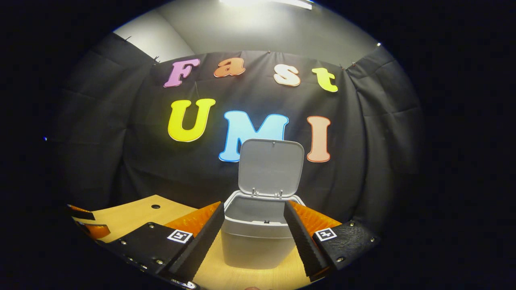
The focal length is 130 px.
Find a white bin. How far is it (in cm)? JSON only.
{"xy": [259, 244], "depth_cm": 20.8}
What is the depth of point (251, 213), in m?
0.40
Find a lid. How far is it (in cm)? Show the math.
Position in the image: (271, 157)
Edge pixels: (239, 165), (301, 170)
Size in the image = √((301 − 239)² + (170 − 165)²) = 62 px
True size ≈ 20.6 cm
Distance = focal length × true size ÷ size in the image = 130 × 20.6 ÷ 62 = 43.2 cm
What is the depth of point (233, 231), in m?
0.21
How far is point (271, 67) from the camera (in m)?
0.73
